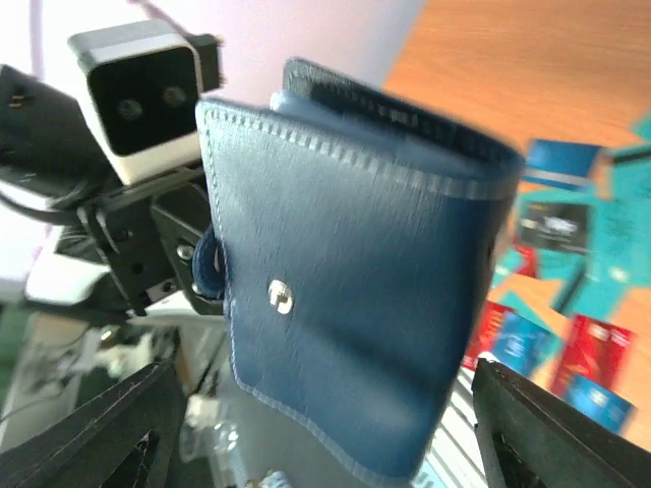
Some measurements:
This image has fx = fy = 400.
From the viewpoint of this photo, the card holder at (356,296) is 93 mm away.
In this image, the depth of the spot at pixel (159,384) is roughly 87 mm.
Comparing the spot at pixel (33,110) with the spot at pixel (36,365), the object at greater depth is the spot at pixel (36,365).
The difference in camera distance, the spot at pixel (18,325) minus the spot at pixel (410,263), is 738 mm.
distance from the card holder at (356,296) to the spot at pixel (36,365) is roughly 996 mm
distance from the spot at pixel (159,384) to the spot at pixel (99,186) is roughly 183 mm
